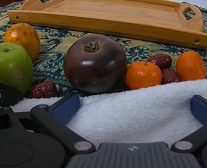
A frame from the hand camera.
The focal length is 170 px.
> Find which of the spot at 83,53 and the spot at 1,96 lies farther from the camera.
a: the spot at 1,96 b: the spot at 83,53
b
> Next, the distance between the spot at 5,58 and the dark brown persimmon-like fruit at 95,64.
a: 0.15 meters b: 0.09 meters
b
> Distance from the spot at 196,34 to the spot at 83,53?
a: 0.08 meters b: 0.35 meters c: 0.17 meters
c
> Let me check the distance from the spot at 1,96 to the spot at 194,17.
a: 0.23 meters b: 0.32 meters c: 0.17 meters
b
